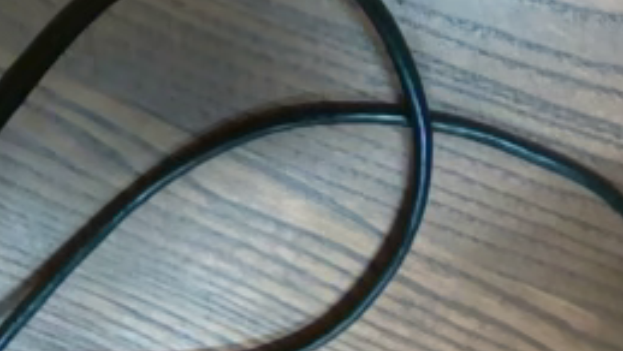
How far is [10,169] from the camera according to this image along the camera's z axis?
20.3 centimetres

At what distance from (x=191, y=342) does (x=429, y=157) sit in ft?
0.29

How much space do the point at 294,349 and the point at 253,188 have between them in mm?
54

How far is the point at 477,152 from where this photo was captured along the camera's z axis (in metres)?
0.21

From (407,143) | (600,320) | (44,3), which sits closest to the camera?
(44,3)

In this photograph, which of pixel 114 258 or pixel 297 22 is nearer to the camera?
pixel 297 22

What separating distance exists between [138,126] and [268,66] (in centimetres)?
3.7

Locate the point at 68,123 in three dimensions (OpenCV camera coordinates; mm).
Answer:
(-62, -13, 200)

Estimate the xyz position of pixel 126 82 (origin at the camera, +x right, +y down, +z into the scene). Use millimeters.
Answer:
(-46, -23, 197)

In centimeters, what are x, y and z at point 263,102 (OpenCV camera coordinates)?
(-1.2, -1.9, 20.2)

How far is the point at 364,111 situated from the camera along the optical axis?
0.20 metres

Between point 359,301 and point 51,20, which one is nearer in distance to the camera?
point 51,20

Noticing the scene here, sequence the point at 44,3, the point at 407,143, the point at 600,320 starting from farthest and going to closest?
the point at 600,320 → the point at 407,143 → the point at 44,3

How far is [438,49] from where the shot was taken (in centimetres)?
20.1

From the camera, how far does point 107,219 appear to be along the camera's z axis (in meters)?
0.21

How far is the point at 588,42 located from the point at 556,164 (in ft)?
0.12

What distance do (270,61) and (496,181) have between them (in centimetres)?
7.2

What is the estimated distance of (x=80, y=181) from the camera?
20.6 centimetres

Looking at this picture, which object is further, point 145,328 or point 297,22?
point 145,328

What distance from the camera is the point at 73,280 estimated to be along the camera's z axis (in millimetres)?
218

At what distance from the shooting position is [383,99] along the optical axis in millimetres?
205

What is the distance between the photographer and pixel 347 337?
0.24 metres

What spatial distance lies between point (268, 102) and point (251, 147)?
0.044 feet
